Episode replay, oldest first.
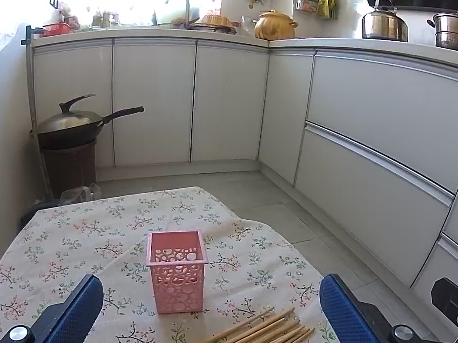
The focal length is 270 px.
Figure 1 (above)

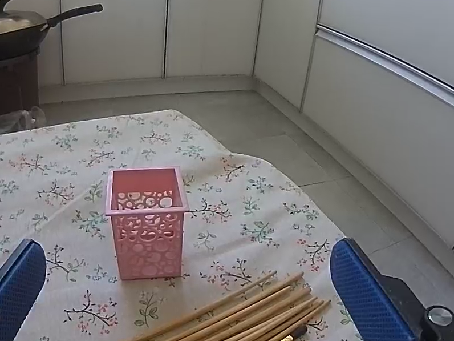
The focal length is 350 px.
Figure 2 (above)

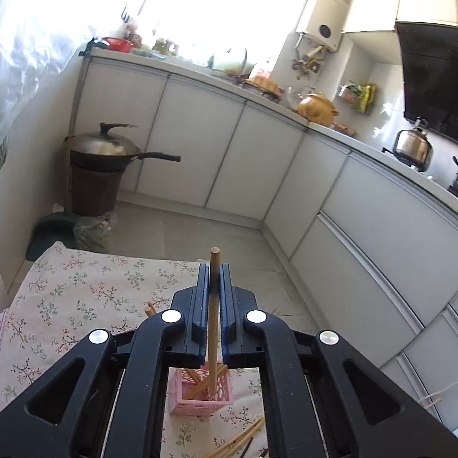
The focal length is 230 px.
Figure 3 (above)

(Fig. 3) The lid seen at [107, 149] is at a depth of 31.4 inches.
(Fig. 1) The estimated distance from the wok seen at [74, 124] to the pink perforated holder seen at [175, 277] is 33.2 inches.
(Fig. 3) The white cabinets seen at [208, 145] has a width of 15.8 inches.
